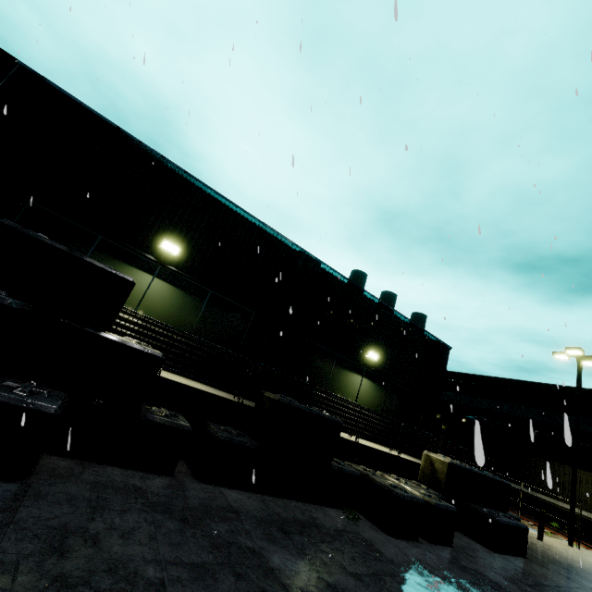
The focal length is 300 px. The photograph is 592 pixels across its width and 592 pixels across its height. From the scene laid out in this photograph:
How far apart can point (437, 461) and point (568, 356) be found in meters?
14.8

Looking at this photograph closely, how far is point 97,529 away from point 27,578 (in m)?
0.88

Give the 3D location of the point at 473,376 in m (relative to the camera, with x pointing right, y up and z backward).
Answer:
(19.62, -8.86, -32.78)

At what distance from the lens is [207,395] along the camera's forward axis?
651 centimetres

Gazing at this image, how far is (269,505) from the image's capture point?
5.48 metres

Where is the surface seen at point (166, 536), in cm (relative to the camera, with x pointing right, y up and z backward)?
(-150, -280, -344)

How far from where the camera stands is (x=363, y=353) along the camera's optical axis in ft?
36.9

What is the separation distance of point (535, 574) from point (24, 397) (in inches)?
461

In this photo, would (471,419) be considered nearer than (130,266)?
No

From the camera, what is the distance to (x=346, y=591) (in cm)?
371

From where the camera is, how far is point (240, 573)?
10.8 ft

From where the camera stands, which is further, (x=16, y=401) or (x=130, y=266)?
(x=130, y=266)

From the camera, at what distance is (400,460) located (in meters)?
9.36

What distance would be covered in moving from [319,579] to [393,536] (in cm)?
346

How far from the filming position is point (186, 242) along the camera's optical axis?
8242 millimetres

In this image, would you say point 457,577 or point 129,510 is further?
point 457,577

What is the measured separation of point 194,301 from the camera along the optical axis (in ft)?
27.3

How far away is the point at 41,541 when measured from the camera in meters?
2.69

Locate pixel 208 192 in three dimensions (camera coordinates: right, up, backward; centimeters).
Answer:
(-256, 302, -866)

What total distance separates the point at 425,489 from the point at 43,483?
29.7 ft

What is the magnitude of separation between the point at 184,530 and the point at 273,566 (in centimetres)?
119

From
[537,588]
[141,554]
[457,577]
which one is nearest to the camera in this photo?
[141,554]

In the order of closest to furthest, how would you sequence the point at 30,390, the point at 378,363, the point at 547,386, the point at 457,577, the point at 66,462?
the point at 30,390 < the point at 66,462 < the point at 457,577 < the point at 378,363 < the point at 547,386
